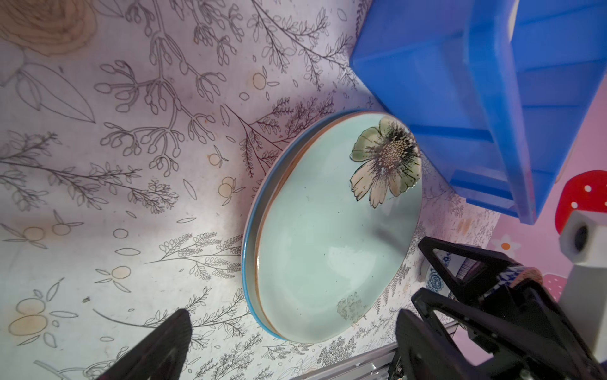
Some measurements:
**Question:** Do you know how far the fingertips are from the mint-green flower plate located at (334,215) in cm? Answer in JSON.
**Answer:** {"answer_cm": 10.4}

